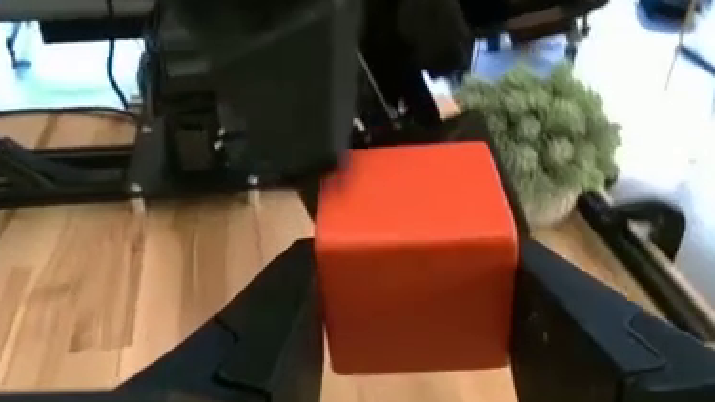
viewer distance to pixel (656, 364) (centimeters) = 6.5
depth at the block located at (414, 261) (centimeters) = 9.5
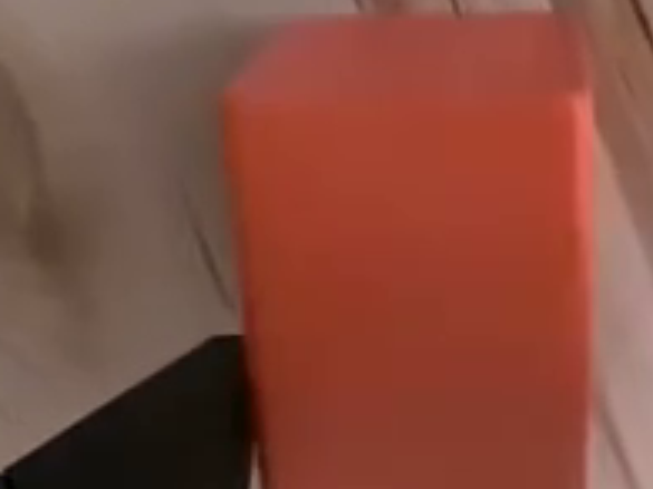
viewer distance to pixel (205, 222) (centimeters) = 12.2
depth at the orange block located at (410, 339) (centimeters) = 9.1
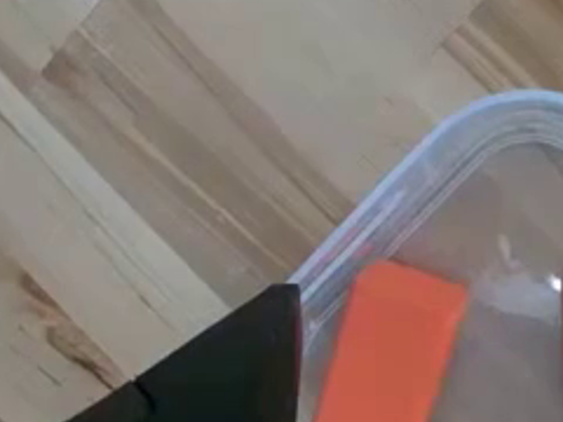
viewer distance to pixel (50, 78) (centimeters) = 25.6
depth at pixel (212, 411) (centimeters) = 7.2
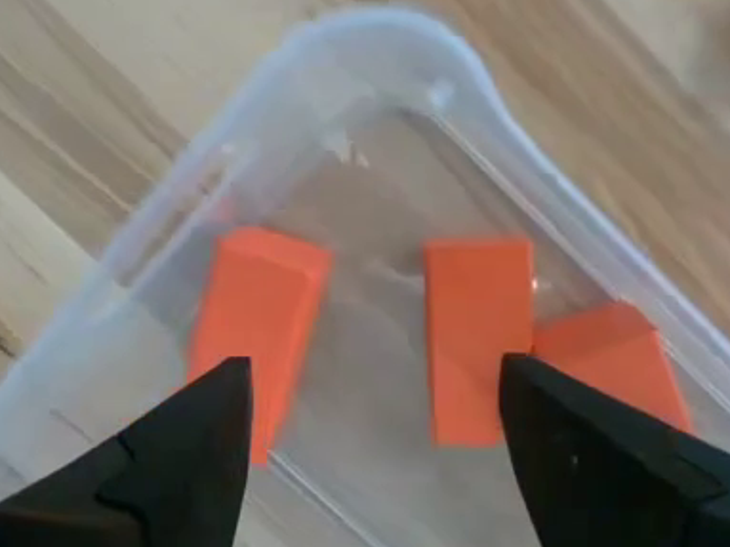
viewer distance to pixel (509, 403) (centimeters) = 10.3
depth at pixel (422, 540) (centimeters) = 22.2
